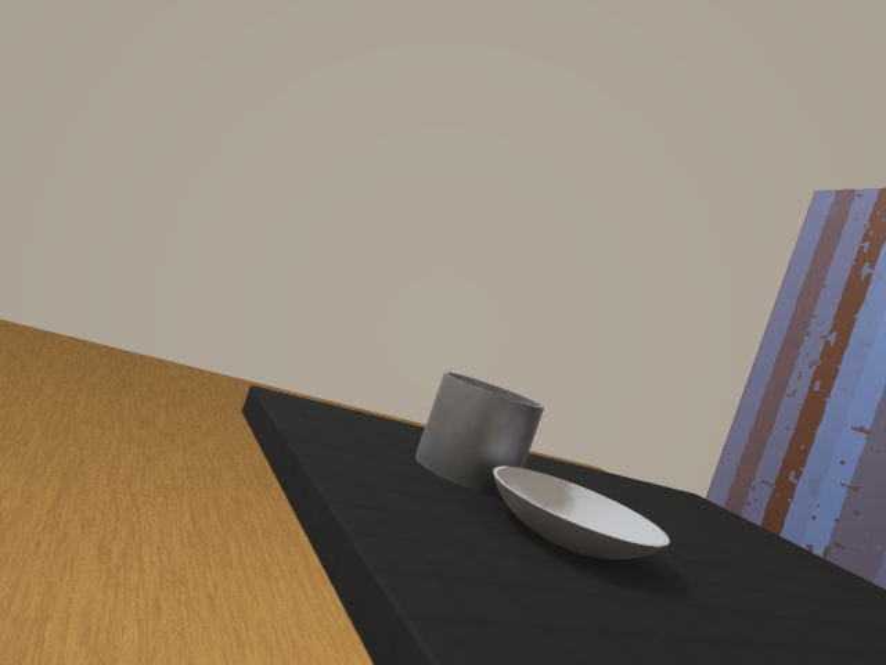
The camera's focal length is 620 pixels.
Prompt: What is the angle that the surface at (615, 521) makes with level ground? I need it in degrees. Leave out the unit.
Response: 43

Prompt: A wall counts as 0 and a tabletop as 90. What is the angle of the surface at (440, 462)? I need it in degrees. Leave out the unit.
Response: 0

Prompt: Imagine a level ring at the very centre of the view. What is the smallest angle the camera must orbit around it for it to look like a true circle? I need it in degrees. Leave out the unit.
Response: 89

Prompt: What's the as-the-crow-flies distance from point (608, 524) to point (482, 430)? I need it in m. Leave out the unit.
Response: 0.12

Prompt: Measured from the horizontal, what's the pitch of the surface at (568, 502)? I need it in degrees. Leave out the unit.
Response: 40

